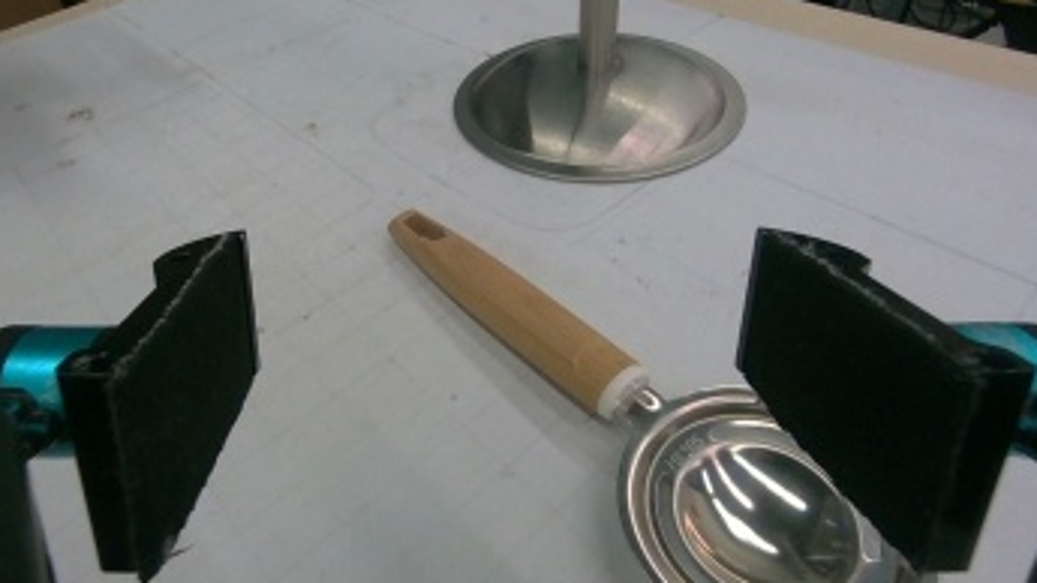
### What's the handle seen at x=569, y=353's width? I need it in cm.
2.2 cm

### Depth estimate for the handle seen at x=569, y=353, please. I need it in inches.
8.0 in

